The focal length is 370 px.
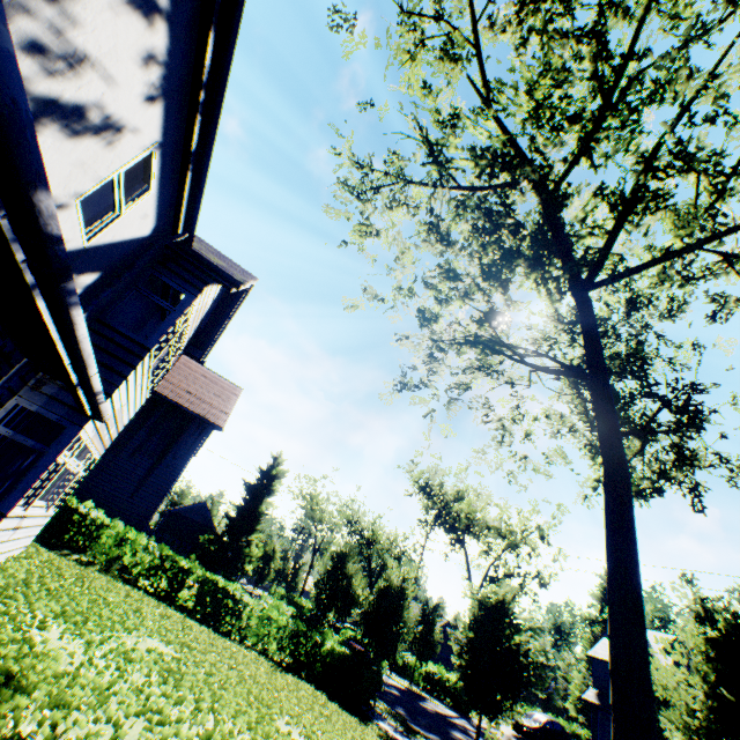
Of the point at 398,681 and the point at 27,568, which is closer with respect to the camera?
the point at 27,568

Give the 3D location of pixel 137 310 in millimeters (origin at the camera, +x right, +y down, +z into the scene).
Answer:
(-7537, -1926, 11969)

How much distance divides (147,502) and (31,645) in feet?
47.3

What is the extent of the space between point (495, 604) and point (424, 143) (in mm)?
17447

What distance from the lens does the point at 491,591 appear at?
16.4 metres

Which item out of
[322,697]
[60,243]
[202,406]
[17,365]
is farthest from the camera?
[202,406]

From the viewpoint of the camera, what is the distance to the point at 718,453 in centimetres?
891

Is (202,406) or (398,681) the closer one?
(202,406)

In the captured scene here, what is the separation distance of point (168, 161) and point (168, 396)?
15698 millimetres

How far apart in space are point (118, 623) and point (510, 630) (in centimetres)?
1365

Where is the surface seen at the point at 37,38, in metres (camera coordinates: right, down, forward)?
(-2.70, -2.69, 3.00)

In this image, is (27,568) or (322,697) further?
(322,697)

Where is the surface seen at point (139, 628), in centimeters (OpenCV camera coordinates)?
(-517, 579, 830)

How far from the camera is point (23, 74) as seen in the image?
308 cm

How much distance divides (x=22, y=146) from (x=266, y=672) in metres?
14.6

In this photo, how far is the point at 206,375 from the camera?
24.6 metres

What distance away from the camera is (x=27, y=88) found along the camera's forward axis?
10.4 ft

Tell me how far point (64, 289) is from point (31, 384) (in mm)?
5441

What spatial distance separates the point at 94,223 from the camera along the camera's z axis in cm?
561

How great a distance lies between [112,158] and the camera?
188 inches

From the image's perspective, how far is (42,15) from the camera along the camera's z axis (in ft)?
9.60

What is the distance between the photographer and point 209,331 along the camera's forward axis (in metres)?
12.3

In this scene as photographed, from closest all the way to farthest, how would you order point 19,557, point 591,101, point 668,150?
point 668,150 → point 19,557 → point 591,101
